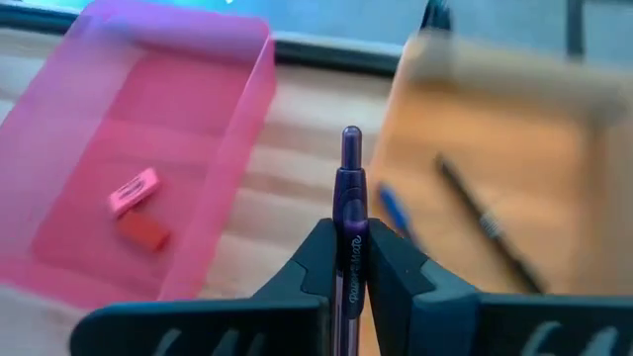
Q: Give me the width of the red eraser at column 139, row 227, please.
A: 0.024 m
